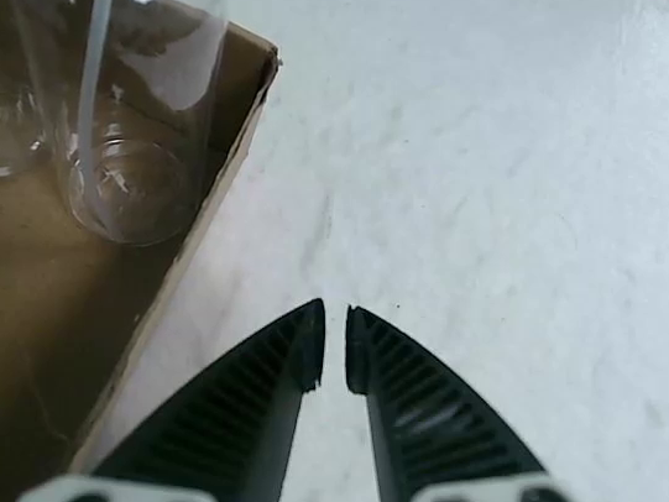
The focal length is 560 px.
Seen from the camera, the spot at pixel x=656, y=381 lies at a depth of 0.226 metres.
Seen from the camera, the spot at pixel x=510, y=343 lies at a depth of 0.213 metres.
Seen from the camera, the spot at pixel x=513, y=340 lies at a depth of 0.214 metres.
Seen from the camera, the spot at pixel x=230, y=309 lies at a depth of 0.186 metres.
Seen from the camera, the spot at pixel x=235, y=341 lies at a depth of 0.182 metres.
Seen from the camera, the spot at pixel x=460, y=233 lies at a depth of 0.231 metres.
